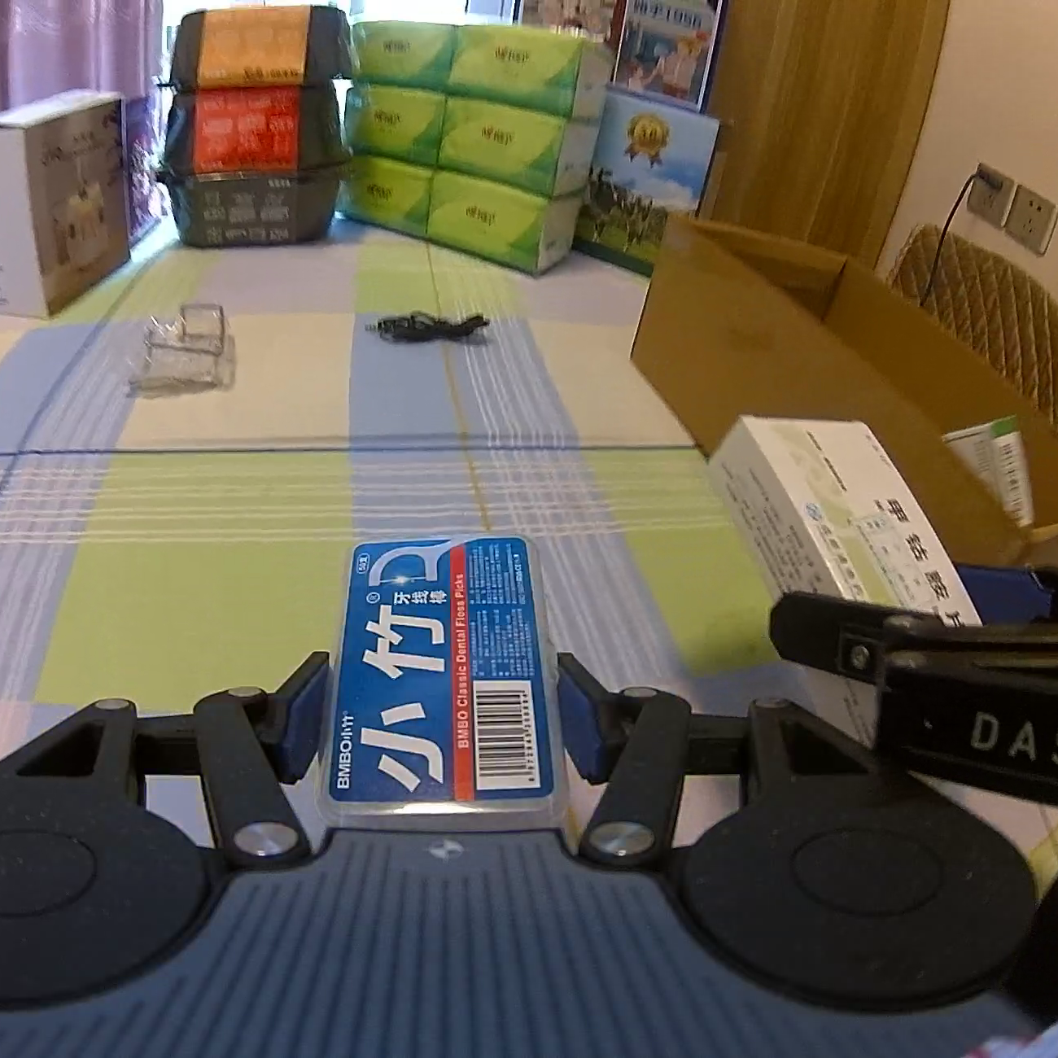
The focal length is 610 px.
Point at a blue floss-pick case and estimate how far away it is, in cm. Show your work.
Position in the image: (442, 675)
Edges: (333, 684), (556, 682)
Span in pixels = √((556 − 333)² + (684 − 682)²) = 223 px
True span ≈ 5.0 cm
Distance from the camera = focal length × true span ÷ span in pixels = 610 × 5.0 ÷ 223 = 13.7 cm
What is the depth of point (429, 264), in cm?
56.5
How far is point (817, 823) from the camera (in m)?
0.055
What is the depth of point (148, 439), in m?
0.339
